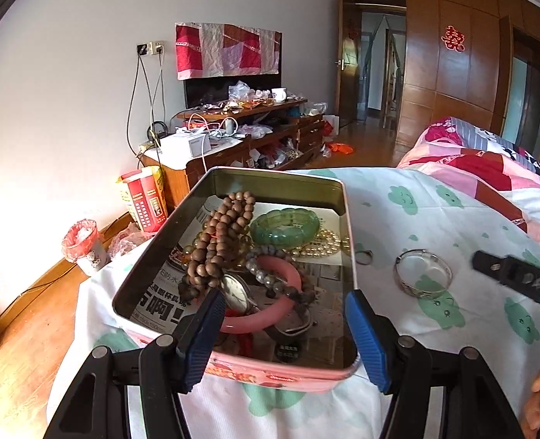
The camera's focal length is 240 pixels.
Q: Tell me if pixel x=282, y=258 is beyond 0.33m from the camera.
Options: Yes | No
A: No
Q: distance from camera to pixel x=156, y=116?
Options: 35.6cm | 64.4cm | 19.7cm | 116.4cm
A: 116.4cm
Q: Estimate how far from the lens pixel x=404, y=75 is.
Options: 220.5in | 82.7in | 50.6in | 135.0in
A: 82.7in
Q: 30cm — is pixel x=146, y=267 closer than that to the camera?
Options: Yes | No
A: Yes
